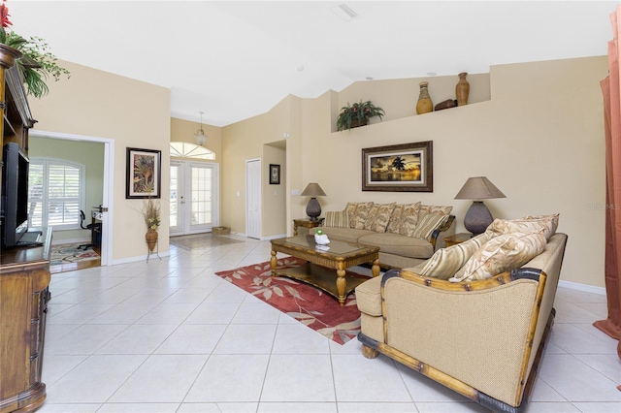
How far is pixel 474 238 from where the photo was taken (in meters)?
1.84

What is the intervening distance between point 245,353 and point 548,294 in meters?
1.99

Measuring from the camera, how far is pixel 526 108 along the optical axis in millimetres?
3428

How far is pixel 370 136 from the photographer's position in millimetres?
5047

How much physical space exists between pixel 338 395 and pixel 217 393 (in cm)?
69

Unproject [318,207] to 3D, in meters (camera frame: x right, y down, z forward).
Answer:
(0.17, 0.03, 5.50)

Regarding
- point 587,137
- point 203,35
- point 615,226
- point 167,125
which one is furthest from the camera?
point 167,125

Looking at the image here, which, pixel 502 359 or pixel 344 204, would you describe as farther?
pixel 344 204

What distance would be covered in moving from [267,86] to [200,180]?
3460 millimetres

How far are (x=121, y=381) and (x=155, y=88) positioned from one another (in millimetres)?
4567

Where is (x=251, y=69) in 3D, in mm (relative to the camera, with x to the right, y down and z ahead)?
(-1021, -2388, 4734)

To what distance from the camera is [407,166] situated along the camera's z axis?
15.0ft

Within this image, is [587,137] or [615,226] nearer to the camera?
[615,226]

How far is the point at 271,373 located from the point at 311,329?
637 mm

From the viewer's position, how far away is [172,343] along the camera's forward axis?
2.09 m

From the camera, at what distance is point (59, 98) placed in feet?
12.4

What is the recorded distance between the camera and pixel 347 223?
190 inches

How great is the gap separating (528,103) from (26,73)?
5042 mm

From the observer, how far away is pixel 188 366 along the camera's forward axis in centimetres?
180

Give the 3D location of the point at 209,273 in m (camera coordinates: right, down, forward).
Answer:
(-1.45, 0.96, 3.88)

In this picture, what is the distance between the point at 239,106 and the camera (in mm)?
6145

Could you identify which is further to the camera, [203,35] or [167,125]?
[167,125]

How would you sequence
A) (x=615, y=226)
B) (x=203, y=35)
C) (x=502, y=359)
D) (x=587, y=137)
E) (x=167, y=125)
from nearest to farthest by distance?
(x=502, y=359) < (x=615, y=226) < (x=587, y=137) < (x=203, y=35) < (x=167, y=125)
